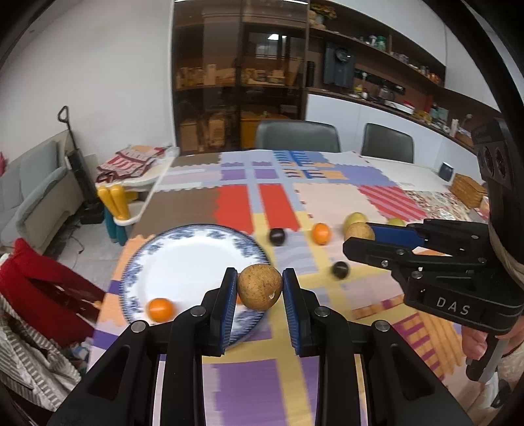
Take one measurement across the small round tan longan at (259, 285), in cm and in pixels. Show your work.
Real size ≈ 2.9 cm
Edge pixels: (259, 263), (259, 310)
Size in pixels = 310 − 263 = 47 px
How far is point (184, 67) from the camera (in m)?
0.989
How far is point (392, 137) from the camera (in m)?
0.866
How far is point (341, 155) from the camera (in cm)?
73.2
